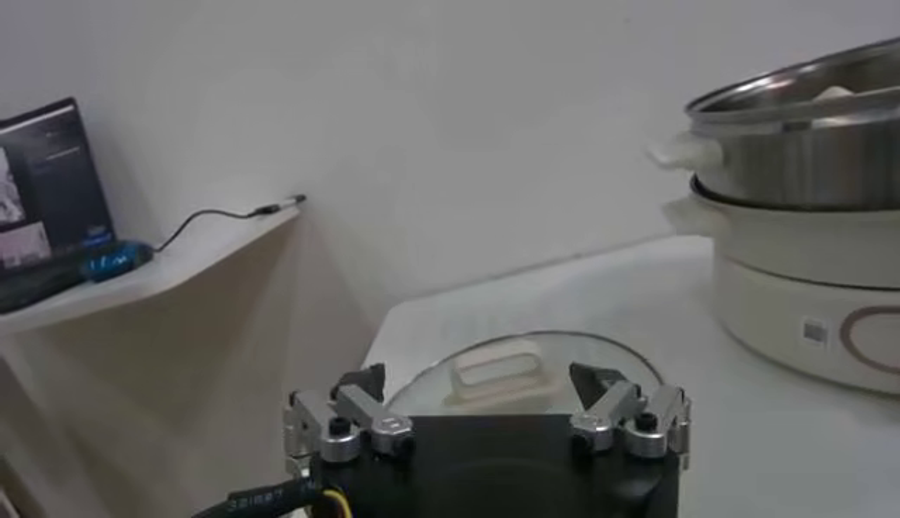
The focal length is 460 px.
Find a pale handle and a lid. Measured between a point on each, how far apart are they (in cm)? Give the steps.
Pale handle: at (689, 151), depth ~ 37.7 cm
Lid: at (504, 376), depth ~ 42.3 cm
Offset across the image ~ 24.5 cm
Depth offset = 42.3 - 37.7 = 4.6 cm
Distance = sqrt(offset across the image**2 + depth offset**2) = sqrt(24.5**2 + 4.6**2) = 24.9 cm
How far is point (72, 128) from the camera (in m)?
0.733
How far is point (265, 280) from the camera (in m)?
0.812
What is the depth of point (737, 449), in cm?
32.7
